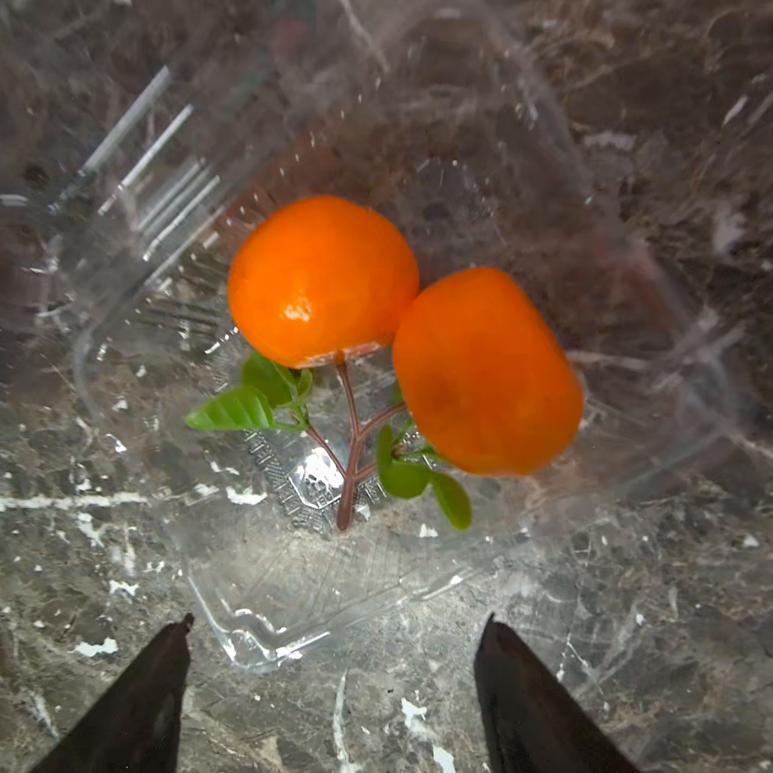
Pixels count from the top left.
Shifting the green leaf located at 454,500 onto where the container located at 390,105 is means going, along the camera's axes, 2 cm to the left, 14 cm up and 3 cm forward.
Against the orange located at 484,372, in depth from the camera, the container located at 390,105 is farther.
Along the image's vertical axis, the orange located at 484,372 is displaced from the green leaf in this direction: up.
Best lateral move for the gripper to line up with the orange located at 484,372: right.
